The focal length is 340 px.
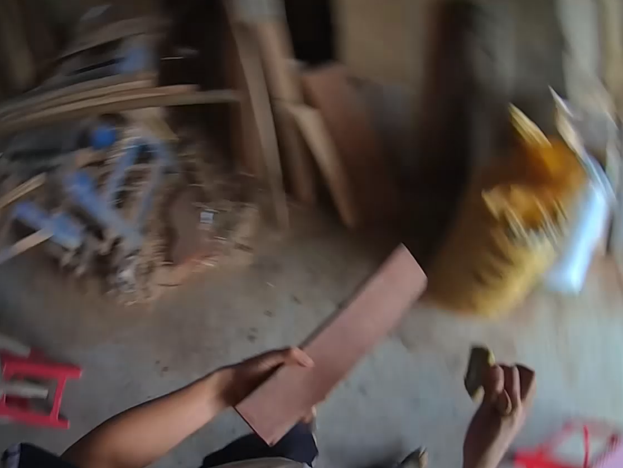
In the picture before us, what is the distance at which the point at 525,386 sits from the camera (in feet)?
1.05

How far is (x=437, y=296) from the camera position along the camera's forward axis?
4.081 ft

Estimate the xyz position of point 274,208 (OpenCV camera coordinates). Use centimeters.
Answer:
(-15.8, -11.2, 149.6)

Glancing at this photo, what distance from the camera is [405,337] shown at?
124.4 cm

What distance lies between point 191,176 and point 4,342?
1.21 meters

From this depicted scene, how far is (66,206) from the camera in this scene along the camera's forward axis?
1.02 meters

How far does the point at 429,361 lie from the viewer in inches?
47.51

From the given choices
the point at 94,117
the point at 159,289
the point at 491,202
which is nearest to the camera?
the point at 491,202

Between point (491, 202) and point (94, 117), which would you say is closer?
point (491, 202)

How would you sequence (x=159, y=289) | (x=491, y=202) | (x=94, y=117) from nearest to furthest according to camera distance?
(x=491, y=202) < (x=94, y=117) < (x=159, y=289)

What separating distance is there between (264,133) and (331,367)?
1122 mm

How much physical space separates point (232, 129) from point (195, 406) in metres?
1.35

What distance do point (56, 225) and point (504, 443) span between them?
133.7 centimetres

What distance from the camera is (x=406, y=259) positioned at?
0.56 metres

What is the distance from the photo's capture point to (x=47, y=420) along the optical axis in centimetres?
107.5

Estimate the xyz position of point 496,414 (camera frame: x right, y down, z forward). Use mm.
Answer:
(219, 185, 304)

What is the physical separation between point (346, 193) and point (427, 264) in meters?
0.43

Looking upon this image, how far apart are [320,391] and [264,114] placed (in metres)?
1.16

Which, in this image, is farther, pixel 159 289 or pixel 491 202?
pixel 159 289

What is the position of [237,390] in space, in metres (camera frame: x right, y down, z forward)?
(-0.090, 0.202, 0.406)

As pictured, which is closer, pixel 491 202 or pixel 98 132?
pixel 491 202

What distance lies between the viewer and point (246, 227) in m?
1.51

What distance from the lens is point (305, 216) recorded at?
1.48 meters
